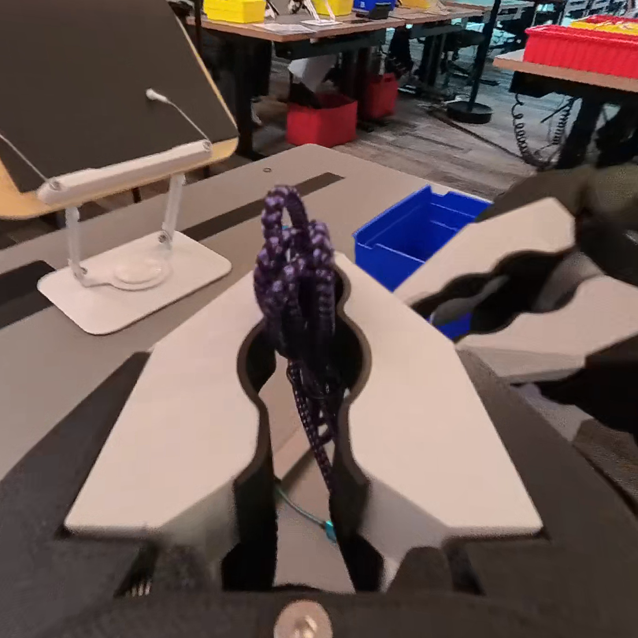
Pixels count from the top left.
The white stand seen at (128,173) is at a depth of 50.6 cm.
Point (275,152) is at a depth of 305.5 cm.
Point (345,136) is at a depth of 318.9 cm.
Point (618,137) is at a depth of 251.0 cm.
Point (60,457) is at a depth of 7.2 cm.
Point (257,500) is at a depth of 7.2 cm.
